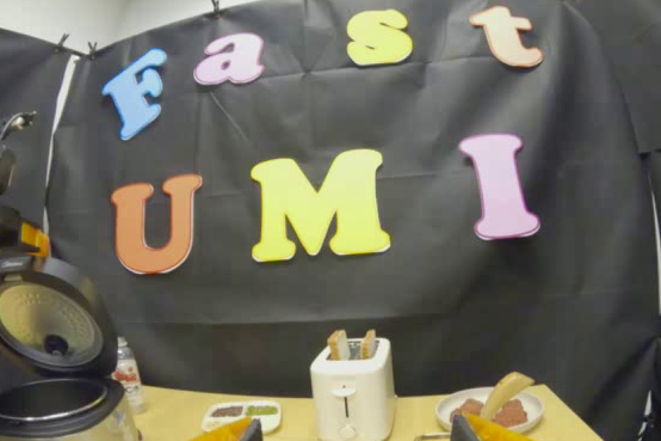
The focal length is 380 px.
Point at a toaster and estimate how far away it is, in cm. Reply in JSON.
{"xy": [353, 398], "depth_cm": 58.0}
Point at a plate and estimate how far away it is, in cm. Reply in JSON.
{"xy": [449, 404], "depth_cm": 69.3}
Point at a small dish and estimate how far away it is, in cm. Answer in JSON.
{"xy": [264, 410], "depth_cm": 73.2}
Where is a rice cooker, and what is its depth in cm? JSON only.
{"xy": [56, 424], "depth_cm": 34.9}
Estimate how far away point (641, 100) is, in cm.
75.7
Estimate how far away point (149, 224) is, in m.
0.964
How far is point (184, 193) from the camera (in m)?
0.974
